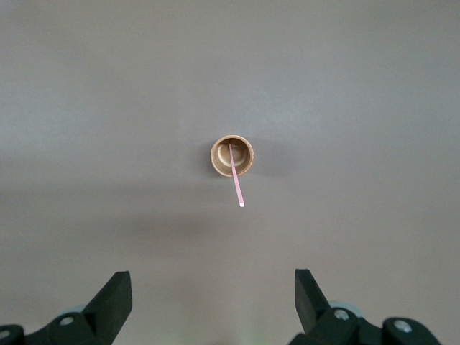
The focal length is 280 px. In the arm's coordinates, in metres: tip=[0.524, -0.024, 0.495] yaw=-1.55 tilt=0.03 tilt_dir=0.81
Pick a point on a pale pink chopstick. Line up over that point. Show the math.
Pale pink chopstick: pixel (233, 170)
Going straight down, the gripper lands at: (229, 178)
Error right in the picture ~ 0.012 m
Error up in the picture ~ 0.027 m
Picture right, in the arm's axes = (cos(yaw), sin(yaw)) = (cos(-1.55), sin(-1.55)) = (0.021, -1.000)
Picture up, in the arm's axes = (-sin(yaw), cos(yaw)) = (1.000, 0.021)
Move = error right * picture right + error up * picture up = 0.012 * (0.021, -1.000) + 0.027 * (1.000, 0.021) = (0.027, -0.011) m
New position = tip + move = (0.524, -0.024) + (0.027, -0.011) = (0.551, -0.035) m
Length of the move = sqrt(0.027**2 + (-0.011)**2) = 0.029 m
Lined up already (within 0.02 m)? 0.029 >= 0.02, so no
